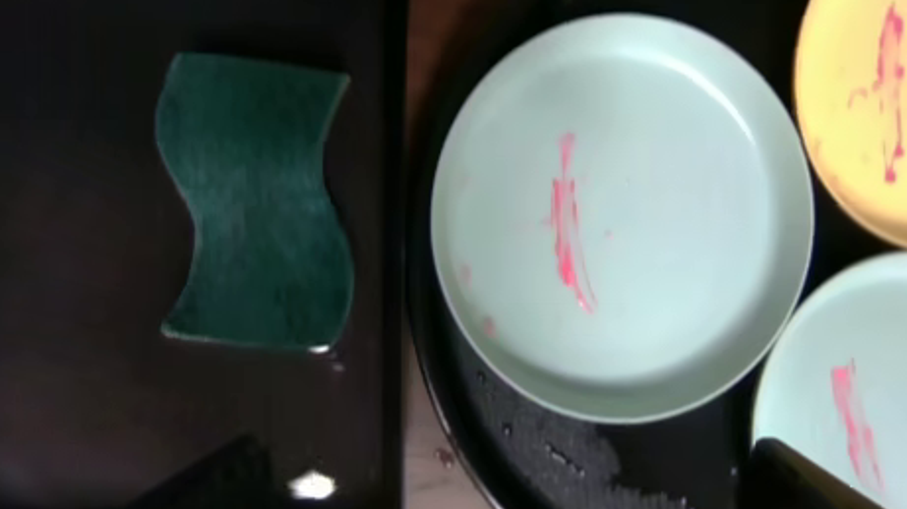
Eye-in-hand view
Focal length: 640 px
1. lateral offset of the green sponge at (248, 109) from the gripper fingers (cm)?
left: 10.2 centimetres
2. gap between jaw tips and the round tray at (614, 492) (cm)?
24.3 centimetres
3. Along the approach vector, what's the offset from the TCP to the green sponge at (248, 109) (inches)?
7.0 inches
